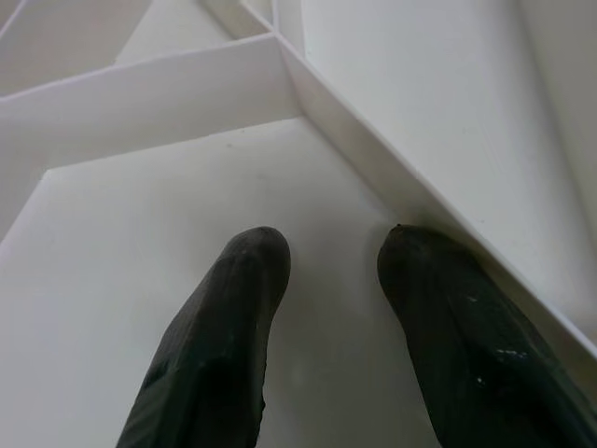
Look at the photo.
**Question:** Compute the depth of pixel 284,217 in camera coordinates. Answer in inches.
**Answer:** 4.6 in.

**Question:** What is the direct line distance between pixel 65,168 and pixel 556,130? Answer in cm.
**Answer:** 17.2 cm.

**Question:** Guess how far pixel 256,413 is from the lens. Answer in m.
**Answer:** 0.067 m.

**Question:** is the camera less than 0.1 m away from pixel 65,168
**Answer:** Nope.

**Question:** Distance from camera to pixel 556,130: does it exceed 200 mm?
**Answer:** Nope.

